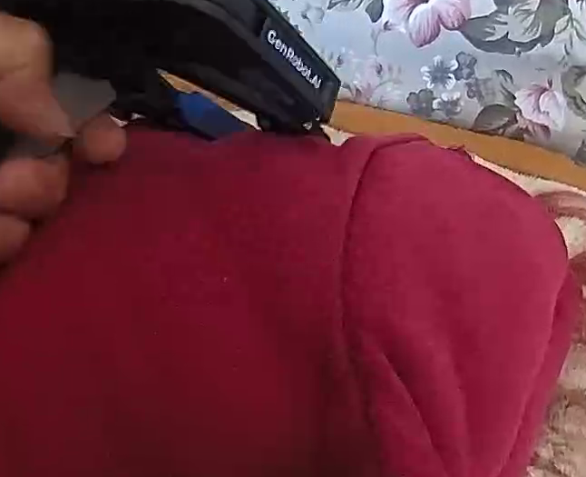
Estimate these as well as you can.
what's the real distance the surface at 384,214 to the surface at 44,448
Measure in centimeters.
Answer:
10.4 cm.
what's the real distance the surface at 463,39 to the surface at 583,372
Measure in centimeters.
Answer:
23.8 cm.
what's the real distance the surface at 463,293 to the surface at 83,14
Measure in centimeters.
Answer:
12.6 cm.
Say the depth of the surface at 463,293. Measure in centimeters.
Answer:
13.7 cm.
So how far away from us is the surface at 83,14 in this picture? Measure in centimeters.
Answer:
14.3 cm.
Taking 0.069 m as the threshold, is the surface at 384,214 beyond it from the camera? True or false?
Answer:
True.
